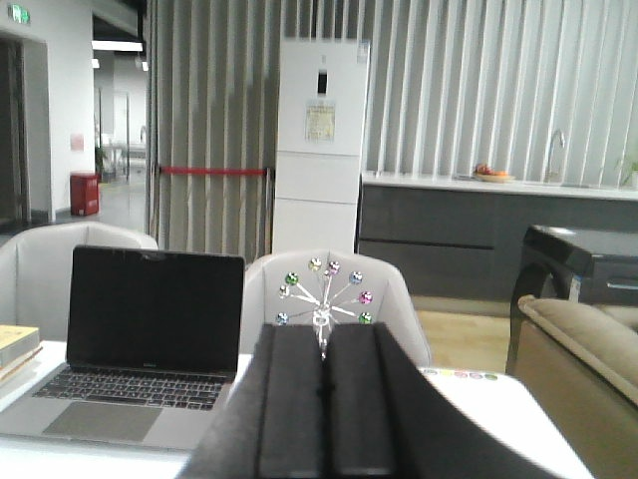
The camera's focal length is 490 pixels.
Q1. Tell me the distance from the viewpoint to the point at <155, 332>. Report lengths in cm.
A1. It's about 85.6 cm away.

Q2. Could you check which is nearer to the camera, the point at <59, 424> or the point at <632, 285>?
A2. The point at <59, 424>.

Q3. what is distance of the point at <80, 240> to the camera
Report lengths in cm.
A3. I'd estimate 127.1 cm.

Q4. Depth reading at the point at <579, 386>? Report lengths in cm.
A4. Looks like 133.3 cm.

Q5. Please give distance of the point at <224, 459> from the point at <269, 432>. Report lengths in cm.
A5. Around 0.9 cm.

